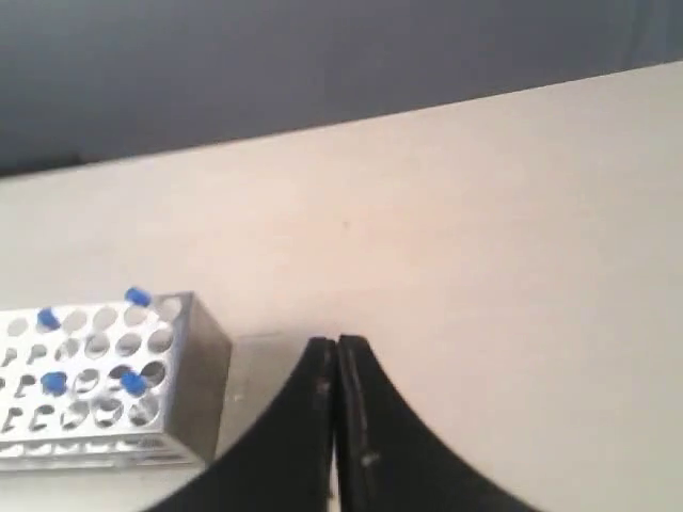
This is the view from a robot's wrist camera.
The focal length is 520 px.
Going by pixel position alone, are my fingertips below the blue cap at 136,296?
Yes.

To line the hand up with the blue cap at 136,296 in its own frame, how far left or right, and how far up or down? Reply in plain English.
You'd move 14.2 cm left and 10.2 cm down.

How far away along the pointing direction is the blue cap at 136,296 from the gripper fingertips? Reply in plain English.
I'd say 23.8 cm.

